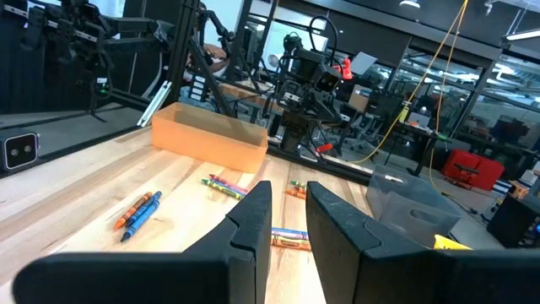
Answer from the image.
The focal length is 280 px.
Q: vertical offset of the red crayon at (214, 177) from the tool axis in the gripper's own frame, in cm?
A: down 17.5 centimeters
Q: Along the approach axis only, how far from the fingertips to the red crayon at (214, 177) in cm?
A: 37.8 centimeters
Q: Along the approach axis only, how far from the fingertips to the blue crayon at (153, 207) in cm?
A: 23.5 centimeters
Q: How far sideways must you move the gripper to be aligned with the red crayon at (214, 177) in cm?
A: left 11.8 centimeters
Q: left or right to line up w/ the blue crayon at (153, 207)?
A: left
